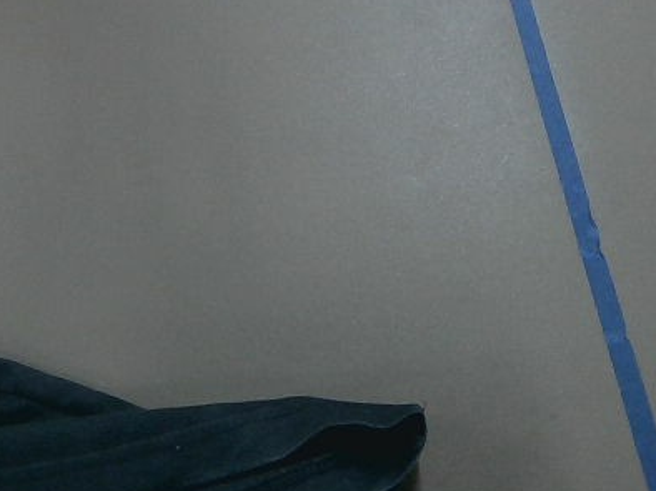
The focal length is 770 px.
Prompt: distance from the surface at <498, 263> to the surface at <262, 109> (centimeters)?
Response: 13.6 centimeters

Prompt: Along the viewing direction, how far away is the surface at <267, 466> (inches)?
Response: 12.4 inches

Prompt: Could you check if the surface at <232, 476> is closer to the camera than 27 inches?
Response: yes

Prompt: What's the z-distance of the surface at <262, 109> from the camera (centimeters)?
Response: 37.5 centimeters

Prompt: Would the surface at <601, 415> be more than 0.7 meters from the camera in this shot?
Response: no

